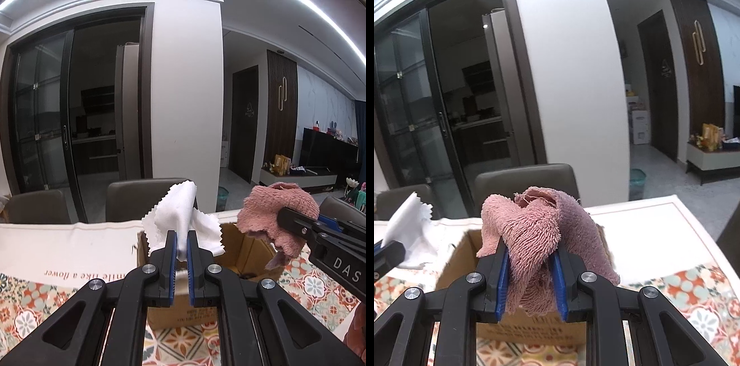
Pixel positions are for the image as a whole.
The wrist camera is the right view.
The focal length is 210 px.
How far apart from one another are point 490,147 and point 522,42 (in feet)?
8.11

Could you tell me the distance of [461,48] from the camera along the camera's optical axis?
8.993ft

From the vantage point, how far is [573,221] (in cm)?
12.3

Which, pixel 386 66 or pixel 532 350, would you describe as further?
pixel 386 66

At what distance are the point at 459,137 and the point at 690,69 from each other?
3657 mm

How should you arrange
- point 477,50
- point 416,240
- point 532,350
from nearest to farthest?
point 416,240
point 532,350
point 477,50

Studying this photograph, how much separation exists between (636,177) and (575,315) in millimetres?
1909

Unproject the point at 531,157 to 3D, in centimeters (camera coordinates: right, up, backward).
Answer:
(-19.3, 19.4, -157.3)

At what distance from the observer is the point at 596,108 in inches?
51.16

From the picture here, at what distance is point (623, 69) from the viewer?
11.502ft

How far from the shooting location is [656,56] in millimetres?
2411

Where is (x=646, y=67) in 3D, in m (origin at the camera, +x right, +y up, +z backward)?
(1.569, 1.929, -2.876)

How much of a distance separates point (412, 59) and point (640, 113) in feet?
10.91

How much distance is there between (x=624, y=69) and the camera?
11.422 ft

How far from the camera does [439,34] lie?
2.10 m

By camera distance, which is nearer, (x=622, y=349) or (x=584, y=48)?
(x=622, y=349)

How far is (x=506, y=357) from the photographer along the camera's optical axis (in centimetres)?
24.5
